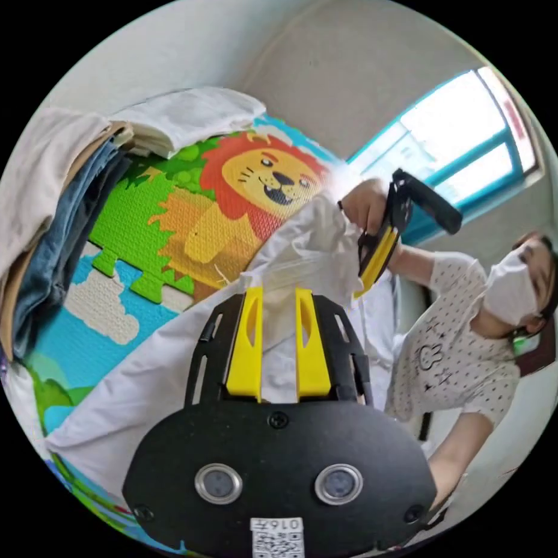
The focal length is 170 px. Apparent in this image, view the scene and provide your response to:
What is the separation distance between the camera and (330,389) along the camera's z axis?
0.192ft

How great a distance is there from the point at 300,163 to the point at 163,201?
18.17 inches

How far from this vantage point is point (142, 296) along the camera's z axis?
7.92 inches

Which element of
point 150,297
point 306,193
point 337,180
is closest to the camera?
point 150,297

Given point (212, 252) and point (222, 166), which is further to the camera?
point (222, 166)

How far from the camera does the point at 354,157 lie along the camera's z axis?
149.1 cm

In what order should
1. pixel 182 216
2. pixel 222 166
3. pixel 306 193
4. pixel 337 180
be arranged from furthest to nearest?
pixel 337 180, pixel 306 193, pixel 222 166, pixel 182 216

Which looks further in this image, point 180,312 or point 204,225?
point 204,225

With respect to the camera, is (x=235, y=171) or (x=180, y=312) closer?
(x=180, y=312)

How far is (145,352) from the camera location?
16.7 cm

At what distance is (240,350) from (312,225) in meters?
0.352

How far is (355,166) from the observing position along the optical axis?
1660 millimetres

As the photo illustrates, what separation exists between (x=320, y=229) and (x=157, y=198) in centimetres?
35.6

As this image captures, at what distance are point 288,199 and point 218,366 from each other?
1.374 feet

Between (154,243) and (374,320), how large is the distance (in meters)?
0.498

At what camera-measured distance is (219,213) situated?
0.304 m

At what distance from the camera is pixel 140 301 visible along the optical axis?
0.198 meters

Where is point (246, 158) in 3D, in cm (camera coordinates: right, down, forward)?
(-9.3, -33.6, 40.0)

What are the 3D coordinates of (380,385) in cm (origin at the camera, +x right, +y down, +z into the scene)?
(25.7, 26.9, 32.8)

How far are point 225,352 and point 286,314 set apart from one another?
0.203 m

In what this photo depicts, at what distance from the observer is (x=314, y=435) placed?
0.038m

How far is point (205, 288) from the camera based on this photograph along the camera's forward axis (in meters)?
0.248

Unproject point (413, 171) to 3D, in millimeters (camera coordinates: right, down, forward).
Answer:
(1811, -1491, 1585)
